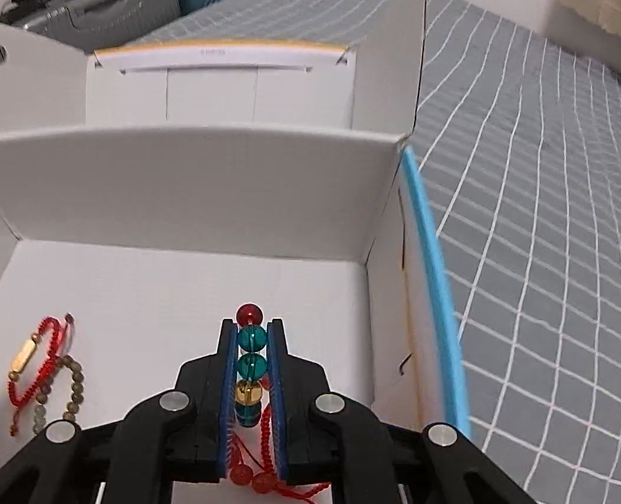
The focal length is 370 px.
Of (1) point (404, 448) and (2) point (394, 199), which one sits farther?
(2) point (394, 199)

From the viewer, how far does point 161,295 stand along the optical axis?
26.0 cm

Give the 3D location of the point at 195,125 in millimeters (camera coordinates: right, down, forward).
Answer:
(-65, -73, 194)

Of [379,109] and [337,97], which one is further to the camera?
[337,97]

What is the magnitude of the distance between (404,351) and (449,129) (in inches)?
15.50

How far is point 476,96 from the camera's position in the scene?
558 millimetres

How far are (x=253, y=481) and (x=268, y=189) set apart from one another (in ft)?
0.603

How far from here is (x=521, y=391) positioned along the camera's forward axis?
233mm

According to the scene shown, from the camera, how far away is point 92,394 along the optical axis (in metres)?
0.205

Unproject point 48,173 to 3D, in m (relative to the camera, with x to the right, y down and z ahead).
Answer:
(-0.189, -0.057, 0.211)

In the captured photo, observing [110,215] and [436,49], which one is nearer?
[110,215]

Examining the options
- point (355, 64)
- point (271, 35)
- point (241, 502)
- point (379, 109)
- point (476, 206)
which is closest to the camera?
point (241, 502)

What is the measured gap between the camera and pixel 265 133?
199 mm

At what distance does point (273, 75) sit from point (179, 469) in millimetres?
418

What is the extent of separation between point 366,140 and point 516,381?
0.211m

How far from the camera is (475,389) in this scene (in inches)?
9.23

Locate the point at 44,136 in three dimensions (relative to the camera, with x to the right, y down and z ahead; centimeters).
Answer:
(-17.5, -7.8, 18.7)

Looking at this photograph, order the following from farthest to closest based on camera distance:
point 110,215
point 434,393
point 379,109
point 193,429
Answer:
point 379,109 > point 110,215 > point 434,393 > point 193,429

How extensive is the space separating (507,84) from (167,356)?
2.508 ft

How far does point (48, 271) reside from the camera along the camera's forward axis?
25.6 centimetres

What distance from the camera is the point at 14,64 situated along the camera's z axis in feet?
0.745

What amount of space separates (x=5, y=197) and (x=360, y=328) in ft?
1.022

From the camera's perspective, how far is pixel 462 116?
1.646 ft
